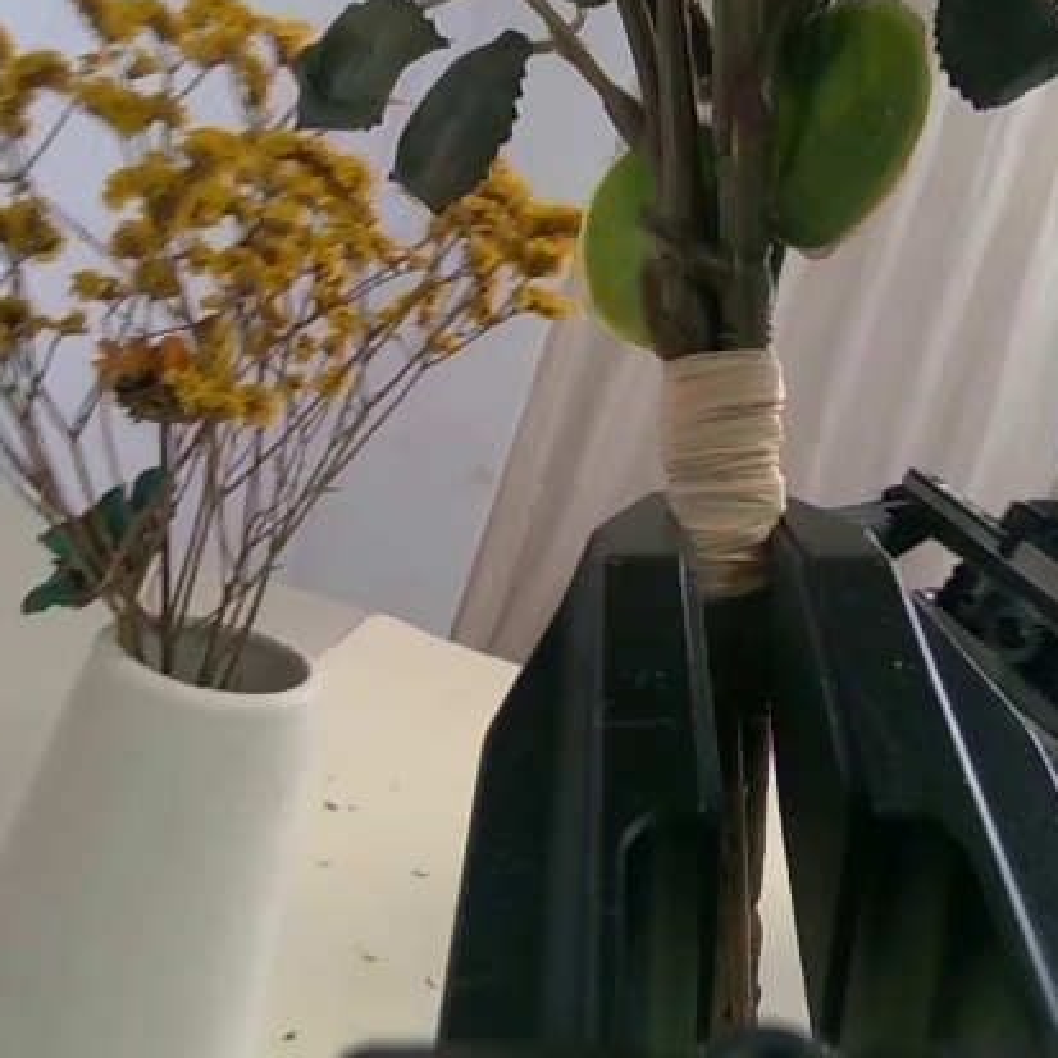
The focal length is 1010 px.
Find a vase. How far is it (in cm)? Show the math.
Position in the image: (121, 936)
Opposite edges: (13, 830), (281, 888)
Span in the image = sqrt((281 - 13)^2 + (888 - 830)^2) = 274 px
True span: about 6.8 cm
Depth = focal length * true span / span in the image = 1010 * 6.8 / 274 = 25.1 cm
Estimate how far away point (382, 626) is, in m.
0.746
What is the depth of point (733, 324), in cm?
8.9
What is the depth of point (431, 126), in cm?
12.4
